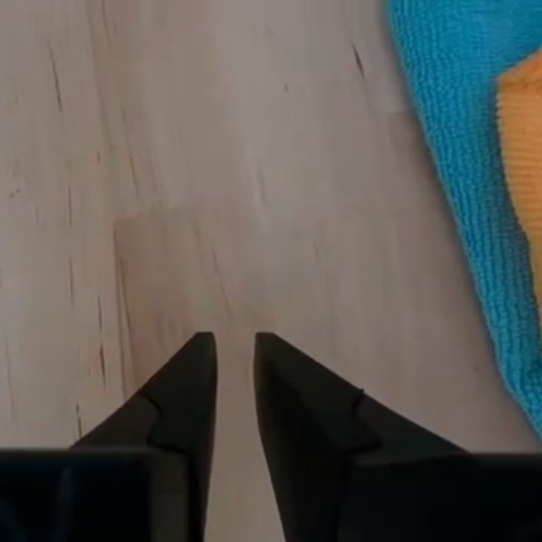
- left or right of the gripper, the blue towel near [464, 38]?
A. left
B. right
- B.
- I'd like to know the vertical offset, gripper frame, from my fingers' line to the blue towel.
A. 7.2 cm up
B. 7.2 cm down
- A.
- In this picture, how far from the camera is the blue towel?
A. 13.9 cm
B. 20.4 cm
C. 29.9 cm
D. 43.9 cm
- A.
